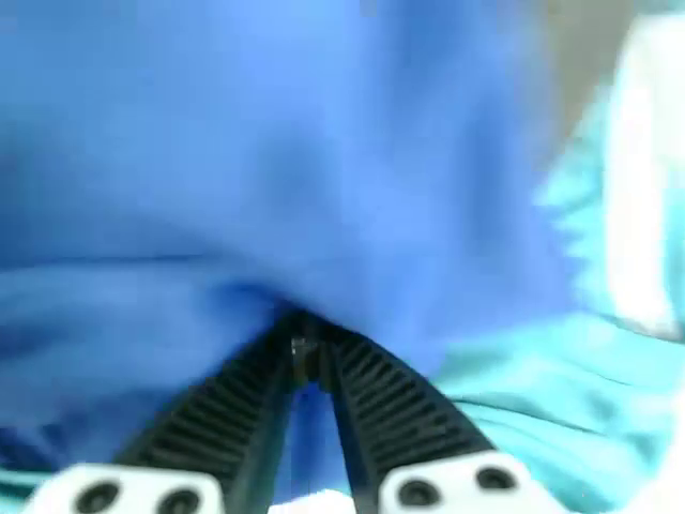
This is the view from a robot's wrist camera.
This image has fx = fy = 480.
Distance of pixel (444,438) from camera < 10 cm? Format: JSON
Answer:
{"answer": true}
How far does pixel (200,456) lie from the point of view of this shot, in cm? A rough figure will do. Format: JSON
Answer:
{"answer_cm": 8}
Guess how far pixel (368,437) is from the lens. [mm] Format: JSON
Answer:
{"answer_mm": 87}
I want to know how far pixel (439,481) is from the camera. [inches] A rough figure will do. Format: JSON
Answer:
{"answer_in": 3}
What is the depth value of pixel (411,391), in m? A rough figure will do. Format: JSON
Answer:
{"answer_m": 0.10}
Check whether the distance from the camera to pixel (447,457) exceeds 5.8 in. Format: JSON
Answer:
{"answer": false}
